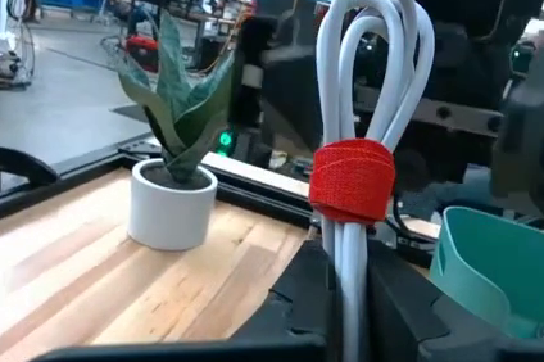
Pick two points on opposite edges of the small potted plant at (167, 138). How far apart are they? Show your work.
Real size ≈ 24.8 cm
Opposite edges: (157, 247), (178, 33)
Size in pixels = √((178 − 157)² + (247 − 33)²) = 215 px
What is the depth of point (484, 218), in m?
0.48
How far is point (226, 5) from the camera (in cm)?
502.6
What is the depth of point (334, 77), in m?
0.10
